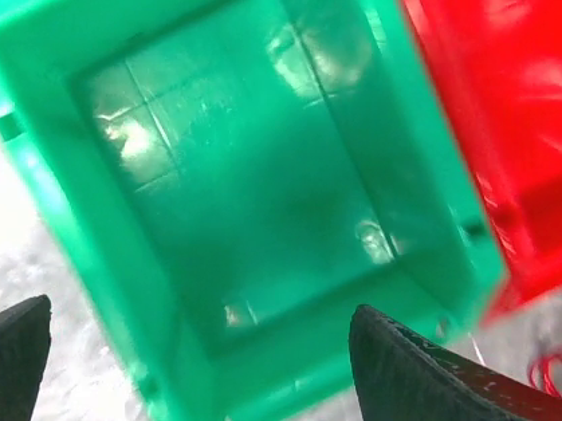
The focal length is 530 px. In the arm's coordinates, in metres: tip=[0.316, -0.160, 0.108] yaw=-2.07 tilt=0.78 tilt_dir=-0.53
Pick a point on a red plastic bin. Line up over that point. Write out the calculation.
Red plastic bin: pixel (499, 4)
Where the gripper would land: (201, 269)
Offset right in the image ≈ 0.125 m
Offset up in the image ≈ 0.115 m
Image right, in the arm's axes = (cos(yaw), sin(yaw)) = (cos(-2.07), sin(-2.07)) = (-0.479, -0.878)
Image up, in the arm's axes = (-sin(yaw), cos(yaw)) = (0.878, -0.479)
Move = offset right * image right + offset up * image up = 0.125 * (-0.479, -0.878) + 0.115 * (0.878, -0.479) = (0.041, -0.165) m
Target = tip + move = (0.316, -0.160) + (0.041, -0.165) = (0.357, -0.325) m
Length of the move = sqrt(0.041^2 + (-0.165)^2) = 0.170 m
Already lined up (within 0.02 m)? 0.170 >= 0.02, so no
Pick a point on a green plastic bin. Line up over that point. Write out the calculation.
Green plastic bin: pixel (208, 98)
Where the gripper would land: (201, 269)
Offset right in the image ≈ 0.002 m
Offset up in the image ≈ 0.074 m
Image right, in the arm's axes = (cos(yaw), sin(yaw)) = (cos(-2.07), sin(-2.07)) = (-0.479, -0.878)
Image up, in the arm's axes = (-sin(yaw), cos(yaw)) = (0.878, -0.479)
Move = offset right * image right + offset up * image up = 0.002 * (-0.479, -0.878) + 0.074 * (0.878, -0.479) = (0.064, -0.037) m
Target = tip + move = (0.316, -0.160) + (0.064, -0.037) = (0.380, -0.197) m
Length of the move = sqrt(0.064^2 + (-0.037)^2) = 0.074 m
Already lined up (within 0.02 m)? 0.074 >= 0.02, so no
